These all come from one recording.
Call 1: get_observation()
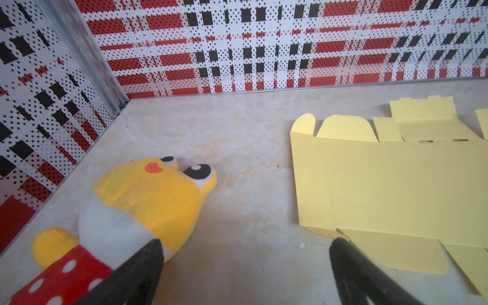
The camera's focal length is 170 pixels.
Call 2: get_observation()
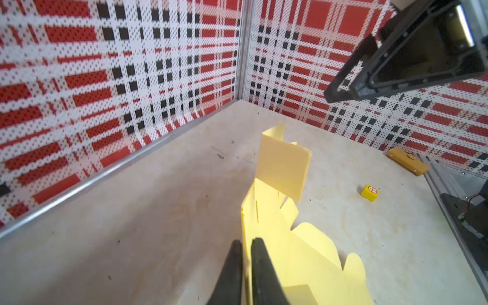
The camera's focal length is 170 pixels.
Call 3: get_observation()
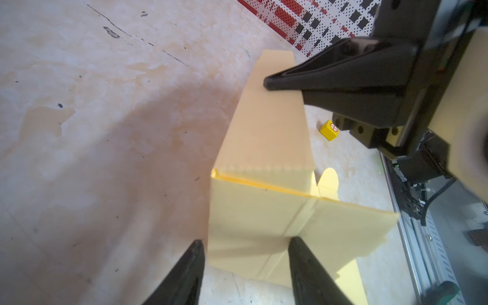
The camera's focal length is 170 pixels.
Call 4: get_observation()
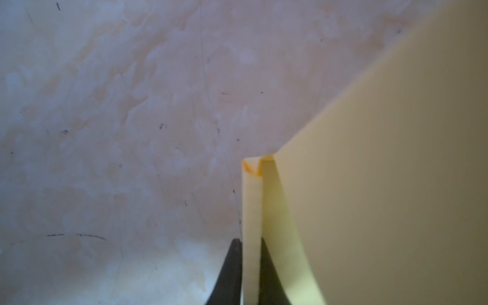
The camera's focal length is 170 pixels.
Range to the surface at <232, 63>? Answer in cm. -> 12.8 centimeters.
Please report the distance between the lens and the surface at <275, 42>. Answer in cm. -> 12.6 centimeters.
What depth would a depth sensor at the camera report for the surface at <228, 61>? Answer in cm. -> 12.9 centimeters.
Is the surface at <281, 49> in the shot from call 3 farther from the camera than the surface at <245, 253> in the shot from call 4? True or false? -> True.
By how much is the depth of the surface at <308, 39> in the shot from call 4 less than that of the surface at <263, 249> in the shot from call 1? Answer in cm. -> 5.7 centimeters.
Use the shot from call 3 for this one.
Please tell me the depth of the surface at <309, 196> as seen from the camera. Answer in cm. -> 7.3 centimeters.
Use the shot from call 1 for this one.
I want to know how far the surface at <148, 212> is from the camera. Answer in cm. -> 13.2 centimeters.
